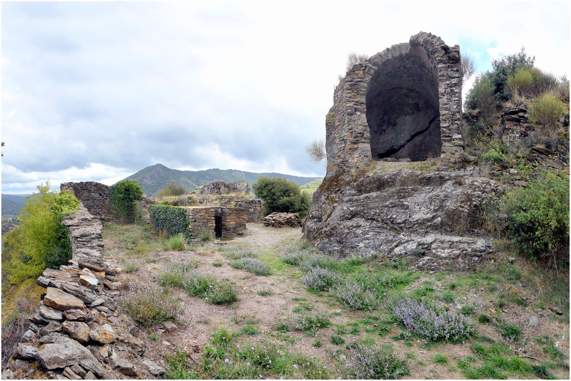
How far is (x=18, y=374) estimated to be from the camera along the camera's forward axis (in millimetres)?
2584

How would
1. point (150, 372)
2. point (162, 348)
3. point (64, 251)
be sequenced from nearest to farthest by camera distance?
1. point (150, 372)
2. point (162, 348)
3. point (64, 251)

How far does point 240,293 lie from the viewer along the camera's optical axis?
21.1ft

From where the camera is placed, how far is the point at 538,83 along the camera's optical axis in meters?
10.4

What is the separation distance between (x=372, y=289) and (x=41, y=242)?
9.93 meters

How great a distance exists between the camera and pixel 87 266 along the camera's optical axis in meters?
5.50

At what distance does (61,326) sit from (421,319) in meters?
4.98

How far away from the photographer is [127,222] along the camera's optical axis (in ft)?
70.0

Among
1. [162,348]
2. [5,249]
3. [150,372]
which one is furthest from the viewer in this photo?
[5,249]

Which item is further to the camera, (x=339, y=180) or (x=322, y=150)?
(x=322, y=150)

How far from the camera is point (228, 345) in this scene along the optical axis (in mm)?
4172

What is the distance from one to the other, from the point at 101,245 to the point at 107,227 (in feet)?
44.3

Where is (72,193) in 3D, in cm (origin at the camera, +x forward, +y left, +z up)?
(1386, 1002, -16)

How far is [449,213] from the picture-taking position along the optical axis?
7781 mm

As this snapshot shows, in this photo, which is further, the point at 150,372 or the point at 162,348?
the point at 162,348

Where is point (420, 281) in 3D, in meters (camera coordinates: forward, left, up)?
(6.39, -2.93, -1.99)

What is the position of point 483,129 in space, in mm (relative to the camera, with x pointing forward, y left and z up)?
(10914, -7343, 2247)

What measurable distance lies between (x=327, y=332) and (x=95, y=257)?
5.04m

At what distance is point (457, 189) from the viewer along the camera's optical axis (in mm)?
8141

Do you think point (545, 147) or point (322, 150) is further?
point (322, 150)

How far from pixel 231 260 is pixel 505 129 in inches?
384

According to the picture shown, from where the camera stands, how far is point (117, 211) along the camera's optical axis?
21.2m

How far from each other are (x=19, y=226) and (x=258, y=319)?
47.7ft
